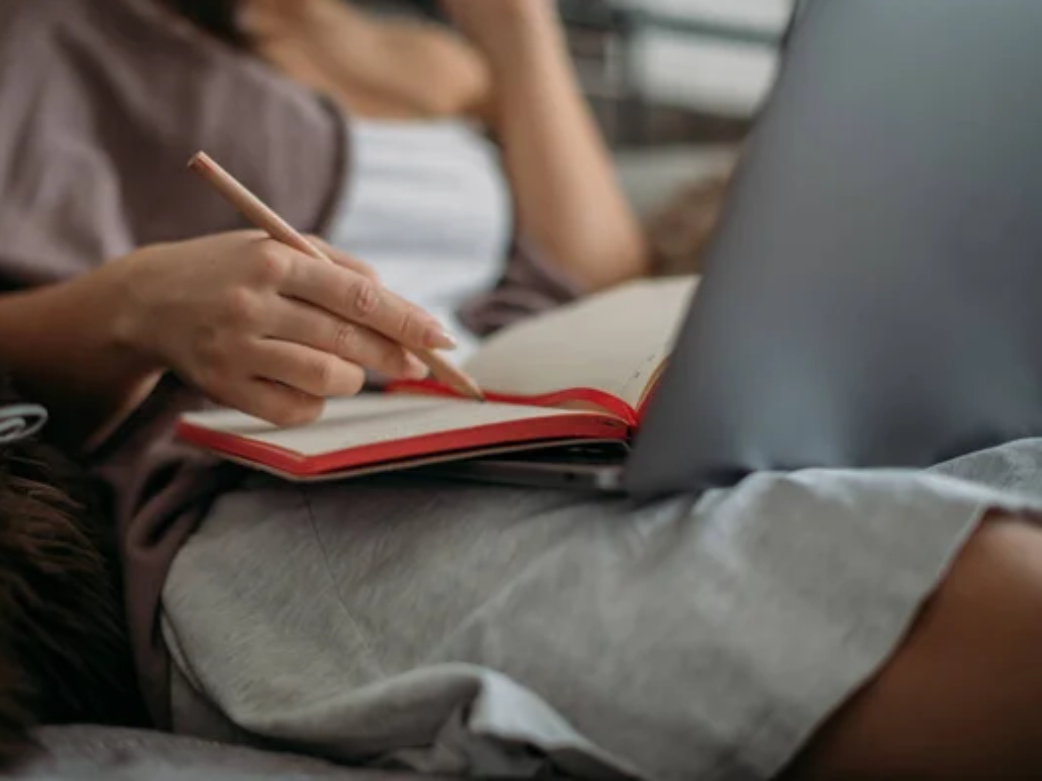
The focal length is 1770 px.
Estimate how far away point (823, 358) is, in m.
0.740
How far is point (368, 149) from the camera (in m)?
1.212
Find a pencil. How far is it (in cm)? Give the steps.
Location: (305, 244)
Endpoints: (194, 157), (483, 398)
Apparent span = sqrt((483 - 194)^2 + (398 - 157)^2) = 376 px
Physical span ≈ 16.8 cm
Distance = focal length * physical span / apparent span = 1770 * 16.8 / 376 = 79.1 cm
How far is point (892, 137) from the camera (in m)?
0.746
